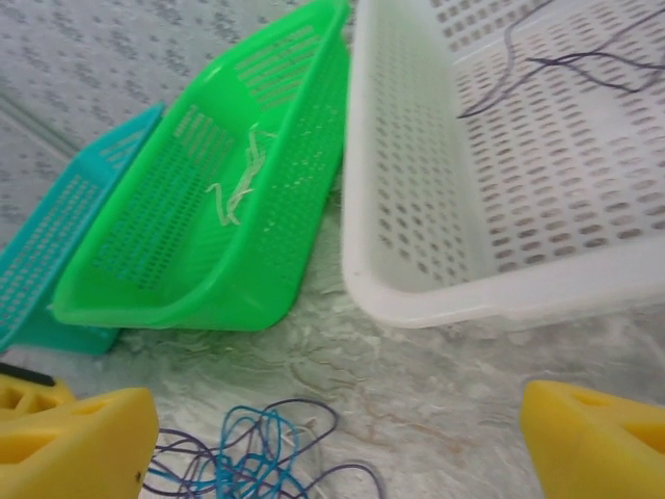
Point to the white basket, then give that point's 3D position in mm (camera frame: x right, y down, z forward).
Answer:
(437, 207), at (64, -26, 250)

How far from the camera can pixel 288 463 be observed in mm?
259

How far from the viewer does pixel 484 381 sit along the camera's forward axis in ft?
0.72

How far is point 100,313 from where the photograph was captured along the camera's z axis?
1.003ft

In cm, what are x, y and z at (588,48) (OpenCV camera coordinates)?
(19.0, -15.1, 30.0)

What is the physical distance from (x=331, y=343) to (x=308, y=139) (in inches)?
6.43

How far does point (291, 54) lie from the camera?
0.48 meters

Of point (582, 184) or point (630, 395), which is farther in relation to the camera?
point (582, 184)

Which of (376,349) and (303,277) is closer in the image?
(376,349)

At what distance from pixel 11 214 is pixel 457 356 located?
86.6 cm

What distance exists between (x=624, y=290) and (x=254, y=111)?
0.52 meters

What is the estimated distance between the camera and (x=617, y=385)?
0.610 ft

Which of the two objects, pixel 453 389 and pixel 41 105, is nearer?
pixel 453 389

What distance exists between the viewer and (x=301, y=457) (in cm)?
25.6

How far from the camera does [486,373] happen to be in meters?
0.22

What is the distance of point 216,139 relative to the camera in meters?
0.54

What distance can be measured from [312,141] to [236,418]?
8.93 inches

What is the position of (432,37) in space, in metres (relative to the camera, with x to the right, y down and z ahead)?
(0.091, -0.194, 0.369)
